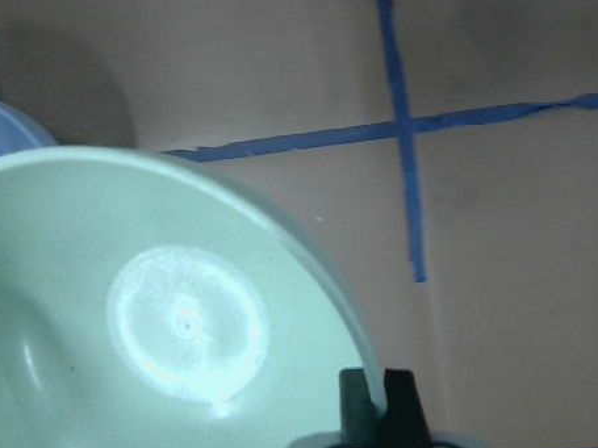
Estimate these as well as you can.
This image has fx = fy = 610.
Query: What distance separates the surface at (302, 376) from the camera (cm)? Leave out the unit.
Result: 18.9
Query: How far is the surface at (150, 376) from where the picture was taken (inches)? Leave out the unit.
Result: 8.2
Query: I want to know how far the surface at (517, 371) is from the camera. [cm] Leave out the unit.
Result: 40.3
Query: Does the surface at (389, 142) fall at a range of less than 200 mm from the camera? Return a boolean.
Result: False
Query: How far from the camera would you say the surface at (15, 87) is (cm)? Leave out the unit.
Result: 39.6
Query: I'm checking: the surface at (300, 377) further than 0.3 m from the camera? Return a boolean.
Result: False
